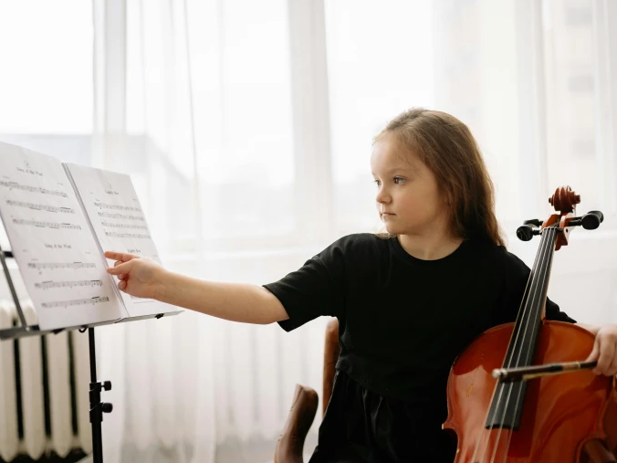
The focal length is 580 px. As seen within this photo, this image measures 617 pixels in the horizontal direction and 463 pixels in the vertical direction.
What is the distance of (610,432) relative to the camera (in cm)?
84

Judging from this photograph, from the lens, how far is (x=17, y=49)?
2.12 meters

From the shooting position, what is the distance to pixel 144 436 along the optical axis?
6.24 feet

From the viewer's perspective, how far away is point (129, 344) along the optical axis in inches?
74.4

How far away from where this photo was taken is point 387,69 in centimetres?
215

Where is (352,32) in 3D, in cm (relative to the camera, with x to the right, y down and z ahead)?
(16, -72, 213)

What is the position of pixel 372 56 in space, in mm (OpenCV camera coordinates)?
(234, -638, 2142)

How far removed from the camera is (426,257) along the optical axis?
1.21 m

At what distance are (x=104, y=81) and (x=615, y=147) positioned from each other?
6.03ft

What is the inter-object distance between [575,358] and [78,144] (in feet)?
6.16

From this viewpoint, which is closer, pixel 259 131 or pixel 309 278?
pixel 309 278

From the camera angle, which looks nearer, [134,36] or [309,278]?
[309,278]

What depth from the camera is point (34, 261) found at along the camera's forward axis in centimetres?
85

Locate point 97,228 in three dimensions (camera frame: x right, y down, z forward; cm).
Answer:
(-38, 0, 105)

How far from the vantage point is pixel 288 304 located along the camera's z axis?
1.10 meters

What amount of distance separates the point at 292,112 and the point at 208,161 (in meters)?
0.38

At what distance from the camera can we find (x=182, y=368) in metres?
1.95

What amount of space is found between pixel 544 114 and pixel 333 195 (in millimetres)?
822

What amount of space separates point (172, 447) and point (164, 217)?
77 cm

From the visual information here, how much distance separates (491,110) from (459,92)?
0.44ft
